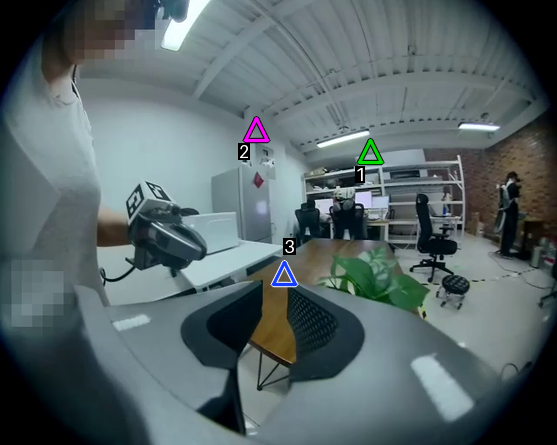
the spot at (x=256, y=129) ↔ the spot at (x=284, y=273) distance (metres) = 2.28
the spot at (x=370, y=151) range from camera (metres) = 2.79
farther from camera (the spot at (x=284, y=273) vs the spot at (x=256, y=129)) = spot at (x=256, y=129)
